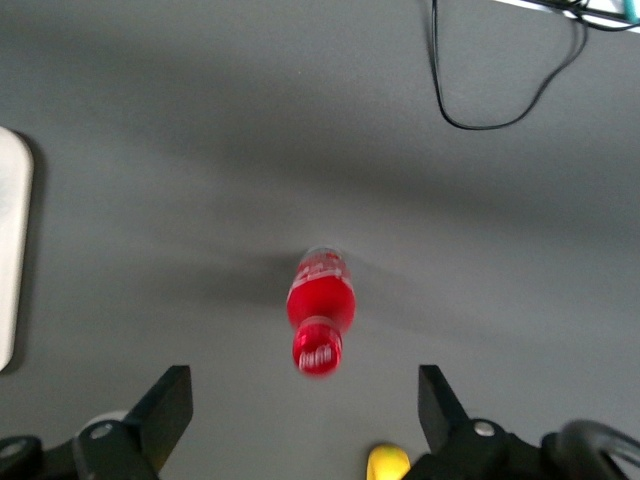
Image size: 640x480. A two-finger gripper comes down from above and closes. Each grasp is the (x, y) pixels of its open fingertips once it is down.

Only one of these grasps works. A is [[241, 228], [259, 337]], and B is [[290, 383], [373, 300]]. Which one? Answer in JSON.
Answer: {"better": "B", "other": "misses"}

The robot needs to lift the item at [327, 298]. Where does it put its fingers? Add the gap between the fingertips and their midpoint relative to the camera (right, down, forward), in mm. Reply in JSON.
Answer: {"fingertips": [[278, 319], [358, 325]], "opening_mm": 50, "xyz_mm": [-4, 51, 239]}

